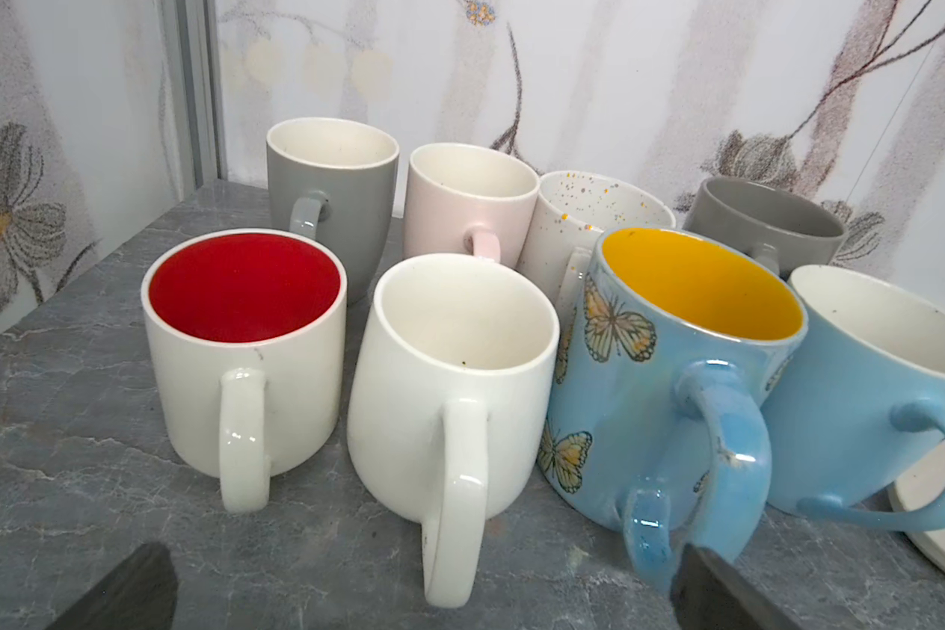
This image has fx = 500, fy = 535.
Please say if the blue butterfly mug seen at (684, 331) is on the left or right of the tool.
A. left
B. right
B
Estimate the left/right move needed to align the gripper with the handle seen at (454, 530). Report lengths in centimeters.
1.0 cm to the right.
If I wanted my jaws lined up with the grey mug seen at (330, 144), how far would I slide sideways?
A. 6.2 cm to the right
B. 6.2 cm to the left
B
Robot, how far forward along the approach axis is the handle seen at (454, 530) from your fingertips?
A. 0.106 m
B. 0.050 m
B
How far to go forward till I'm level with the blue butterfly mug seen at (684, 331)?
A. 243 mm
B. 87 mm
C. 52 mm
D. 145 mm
B
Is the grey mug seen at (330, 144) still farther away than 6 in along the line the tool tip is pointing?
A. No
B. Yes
B
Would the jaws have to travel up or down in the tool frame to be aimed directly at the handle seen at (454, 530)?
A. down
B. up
A
